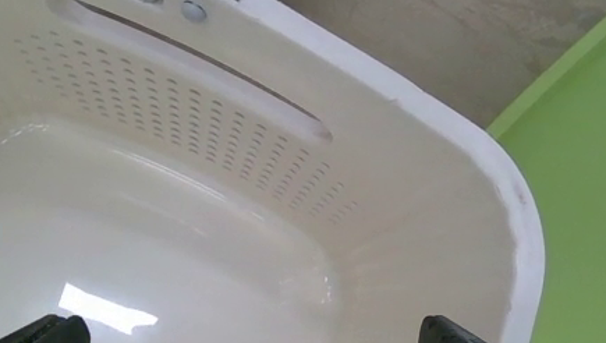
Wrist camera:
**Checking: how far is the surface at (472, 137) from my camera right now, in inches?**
The surface at (472, 137) sits about 7.2 in away.

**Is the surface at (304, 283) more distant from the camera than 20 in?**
no

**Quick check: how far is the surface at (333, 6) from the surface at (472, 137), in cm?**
It's about 24.8 cm.

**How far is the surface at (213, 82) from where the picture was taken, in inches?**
9.1 in.

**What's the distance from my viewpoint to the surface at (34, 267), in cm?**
Approximately 33.4 cm.

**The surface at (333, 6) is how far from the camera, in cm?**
I'd say 40.8 cm.

